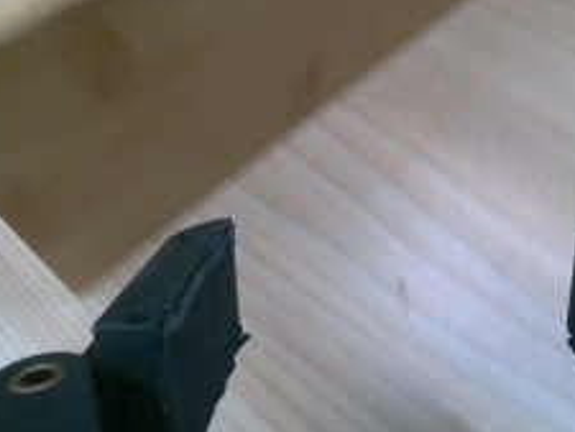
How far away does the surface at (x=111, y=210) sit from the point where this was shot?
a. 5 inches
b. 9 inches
a.
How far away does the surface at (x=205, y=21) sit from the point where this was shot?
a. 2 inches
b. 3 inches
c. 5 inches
c.
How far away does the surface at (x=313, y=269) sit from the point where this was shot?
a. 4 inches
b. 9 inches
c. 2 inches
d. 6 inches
d.
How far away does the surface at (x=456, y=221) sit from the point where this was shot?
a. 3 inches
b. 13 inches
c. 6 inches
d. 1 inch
c.
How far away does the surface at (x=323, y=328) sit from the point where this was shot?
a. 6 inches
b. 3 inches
a.
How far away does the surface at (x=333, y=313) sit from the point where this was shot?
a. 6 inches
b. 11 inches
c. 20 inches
a.
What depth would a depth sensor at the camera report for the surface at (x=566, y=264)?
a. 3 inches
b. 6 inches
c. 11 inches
b.
